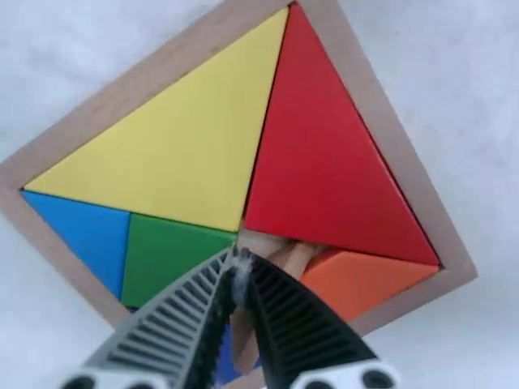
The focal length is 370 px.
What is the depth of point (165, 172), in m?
0.117
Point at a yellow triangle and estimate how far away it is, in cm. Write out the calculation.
Location: (175, 147)
Opposite edges: (154, 97), (239, 222)
Span in pixels = sqrt((239 - 154)^2 + (222 - 97)^2) = 151 px
Real span: about 4.7 cm
Depth = focal length * real span / span in pixels = 370 * 4.7 / 151 = 11.5 cm
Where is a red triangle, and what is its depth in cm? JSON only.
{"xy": [319, 161], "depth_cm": 11.6}
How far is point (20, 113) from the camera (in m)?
0.120
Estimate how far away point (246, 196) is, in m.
0.120
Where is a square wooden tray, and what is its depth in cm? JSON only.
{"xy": [366, 86], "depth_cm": 11.1}
